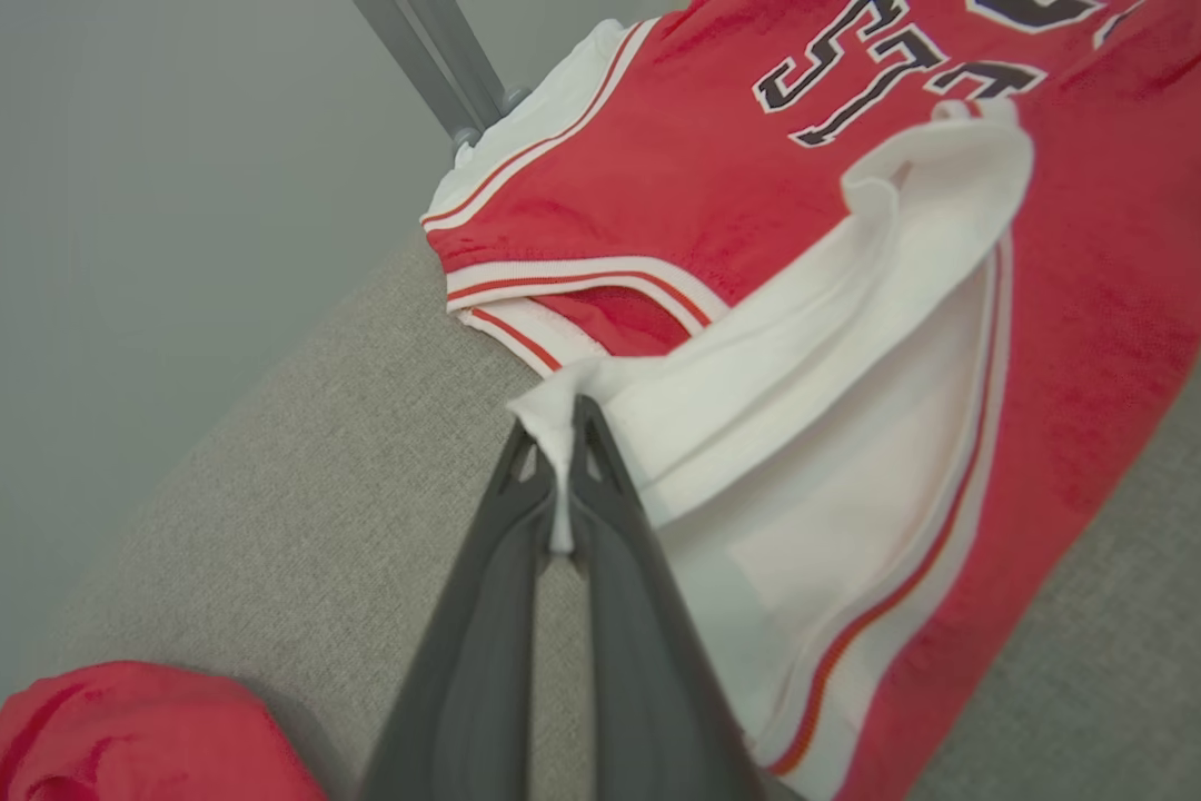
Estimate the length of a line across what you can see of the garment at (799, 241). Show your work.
True size: about 22.9 cm
Edge pixels: (600, 103), (1126, 468)
Size in the image = sqrt((1126 - 600)^2 + (468 - 103)^2) = 640 px
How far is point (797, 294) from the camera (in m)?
0.113
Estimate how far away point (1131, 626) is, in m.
0.105
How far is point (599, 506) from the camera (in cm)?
7.8
